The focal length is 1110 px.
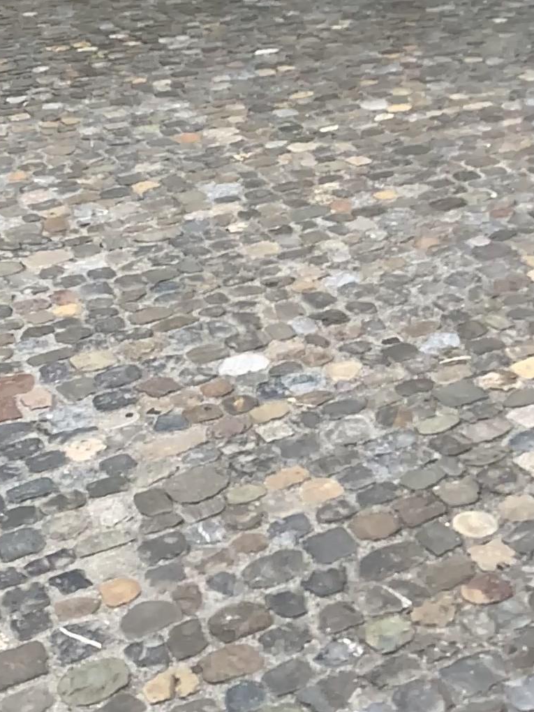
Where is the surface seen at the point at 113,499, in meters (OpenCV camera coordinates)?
(-0.33, 0.31, 2.43)

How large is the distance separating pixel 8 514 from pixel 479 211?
2.07m

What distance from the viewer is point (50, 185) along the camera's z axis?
3.93 metres

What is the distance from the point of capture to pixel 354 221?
146 inches

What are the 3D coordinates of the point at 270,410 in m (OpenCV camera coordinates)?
(0.01, 0.13, 2.72)

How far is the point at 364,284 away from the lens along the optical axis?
3302mm

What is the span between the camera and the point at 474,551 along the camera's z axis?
7.45 feet

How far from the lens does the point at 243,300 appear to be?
127 inches

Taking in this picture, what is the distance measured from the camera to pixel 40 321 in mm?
3111

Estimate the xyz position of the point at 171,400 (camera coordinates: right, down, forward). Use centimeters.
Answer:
(-24, 11, 276)

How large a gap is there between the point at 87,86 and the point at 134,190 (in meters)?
1.18

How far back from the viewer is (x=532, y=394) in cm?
278

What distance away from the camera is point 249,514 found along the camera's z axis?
7.82 feet

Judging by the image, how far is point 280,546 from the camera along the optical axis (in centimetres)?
230
